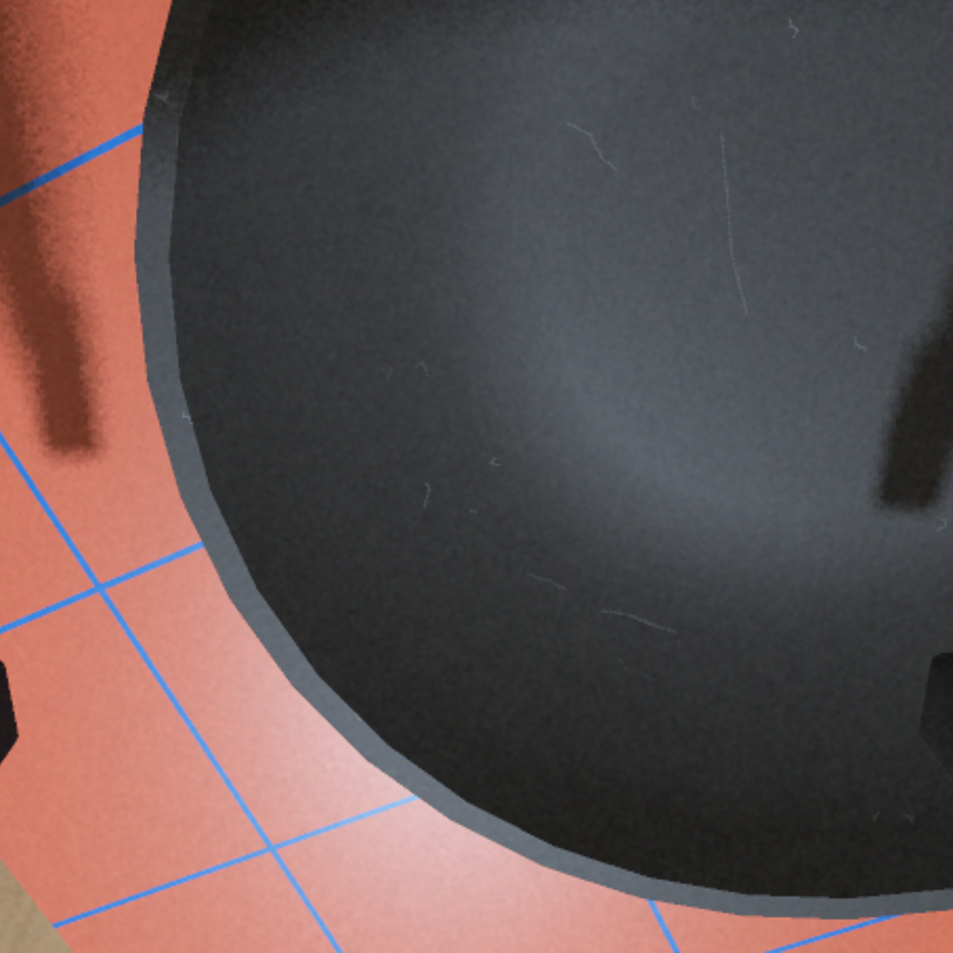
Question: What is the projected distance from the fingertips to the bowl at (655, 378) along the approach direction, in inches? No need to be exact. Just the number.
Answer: 1

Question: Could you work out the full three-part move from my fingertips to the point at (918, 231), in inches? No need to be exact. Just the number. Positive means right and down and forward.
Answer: [+2, -2, +1]

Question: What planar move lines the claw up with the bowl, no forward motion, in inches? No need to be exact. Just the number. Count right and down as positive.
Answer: [+1, -1]

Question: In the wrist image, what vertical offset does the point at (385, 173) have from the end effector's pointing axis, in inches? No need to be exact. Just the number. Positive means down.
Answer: -2

